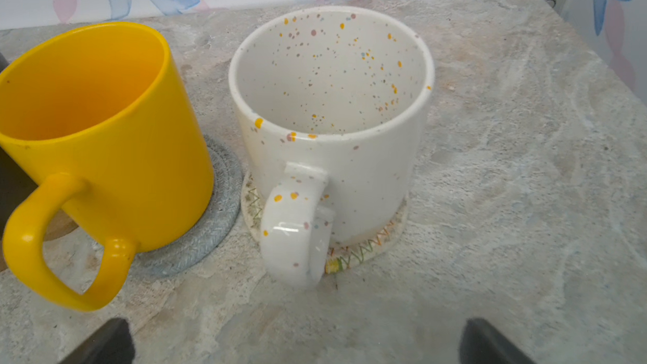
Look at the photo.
Relative to the end effector, the white mug at <331, 72> falls on the right.
The arm's lateral step to align the jaws with the cream coaster at <348, 256> is 0.031m right.
In the wrist camera image, pointing straight at the white mug at <331, 72> requires the gripper to move up.
The along-axis distance from the fingertips to the white mug at <331, 72> works out to 0.139m.
